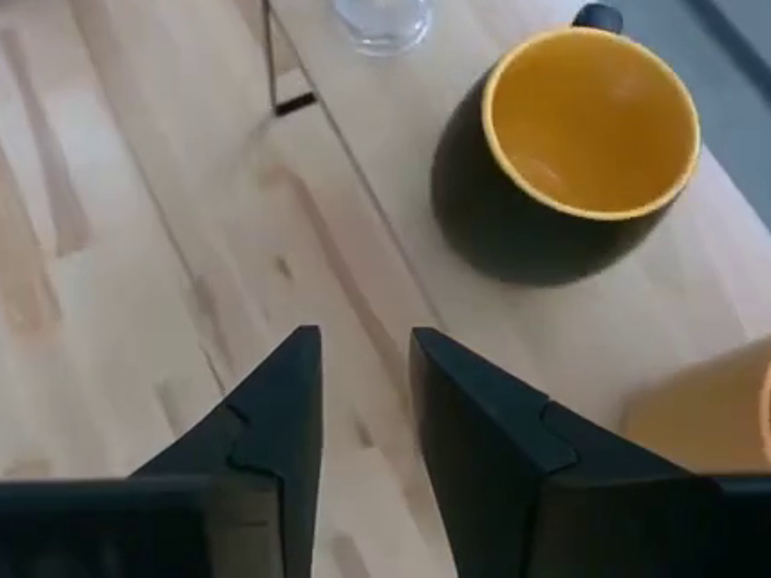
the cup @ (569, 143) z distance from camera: 28.6 cm.
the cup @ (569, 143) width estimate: 11.8 cm.
